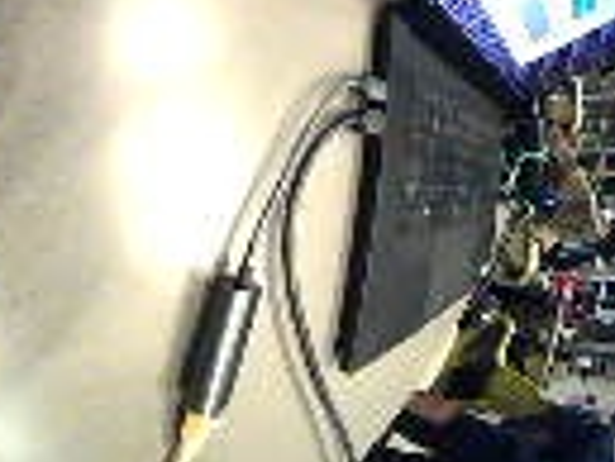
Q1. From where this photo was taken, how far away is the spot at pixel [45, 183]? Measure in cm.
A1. About 10.1 cm from the camera.

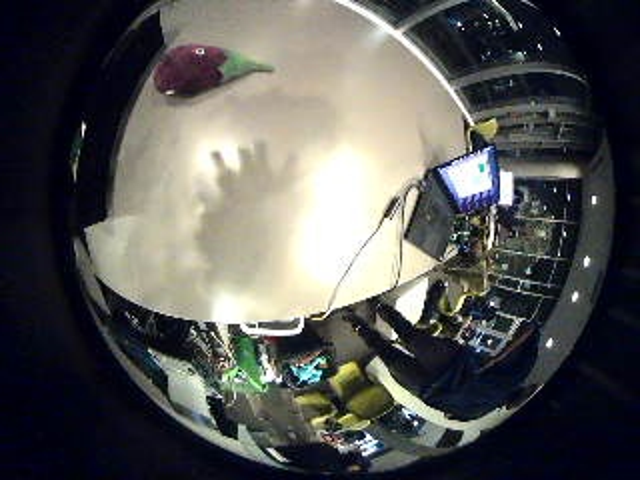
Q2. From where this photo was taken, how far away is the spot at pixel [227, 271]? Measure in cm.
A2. About 19.6 cm from the camera.

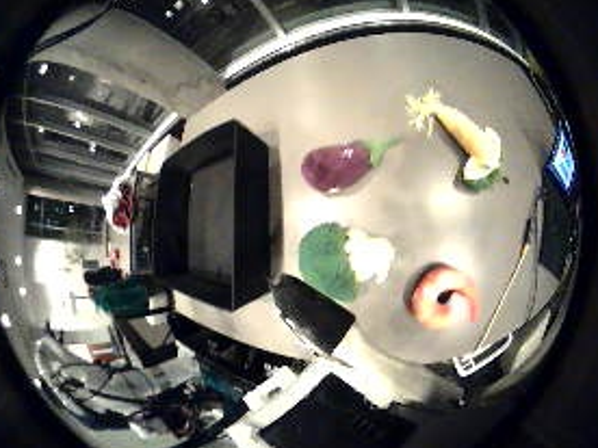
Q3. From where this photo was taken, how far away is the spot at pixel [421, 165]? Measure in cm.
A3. About 27.7 cm from the camera.

